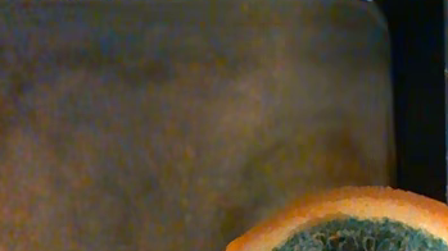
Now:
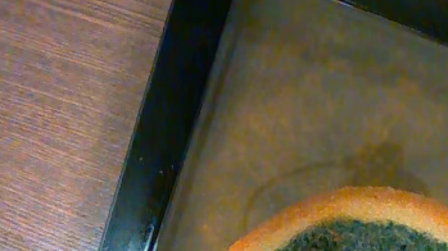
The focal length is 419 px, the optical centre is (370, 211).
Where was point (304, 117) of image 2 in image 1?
[69, 173]
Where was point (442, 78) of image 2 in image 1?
[231, 42]
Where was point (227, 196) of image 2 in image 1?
out of view
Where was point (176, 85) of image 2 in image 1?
out of view
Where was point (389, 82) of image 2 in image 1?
[162, 77]
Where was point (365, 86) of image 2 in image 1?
[131, 96]
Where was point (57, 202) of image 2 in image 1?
out of view
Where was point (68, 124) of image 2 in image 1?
out of view
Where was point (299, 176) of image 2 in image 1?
out of view
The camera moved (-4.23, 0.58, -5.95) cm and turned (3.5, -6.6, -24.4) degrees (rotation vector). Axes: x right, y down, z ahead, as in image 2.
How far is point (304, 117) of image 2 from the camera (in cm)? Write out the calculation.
In image 1: (69, 173)
Lens distortion: small
With the camera's turn undone = (69, 173) rotated by (-3.5, 6.6, 24.4) degrees = (172, 98)
Disparity in x = 172 − 304 = -132 px
Pixels from centre = 172 − 370 = -198 px
Depth = (focal length × move right − pixels from centre × move ahead) ÷ disparity = (419 × (-4.23) − (-198) × (-5.95)) ÷ (-132) = (-1772.37 − 1178.1) ÷ (-132) = -2950.47 ÷ (-132) = 22.4 cm
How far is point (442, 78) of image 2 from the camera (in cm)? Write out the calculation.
In image 1: (231, 42)
Lens distortion: small
With the camera's turn undone = (231, 42) rotated by (-3.5, 6.6, 24.4) degrees = (356, 43)
Disparity in x = 356 − 442 = -86 px
Pixels from centre = 356 − 370 = -14 px
Depth = (focal length × move right − pixels from centre × move ahead) ÷ disparity = (419 × (-4.23) − (-14) × (-5.95)) ÷ (-86) = (-1772.37 − 83.3) ÷ (-86) = -1855.67 ÷ (-86) = 21.6 cm
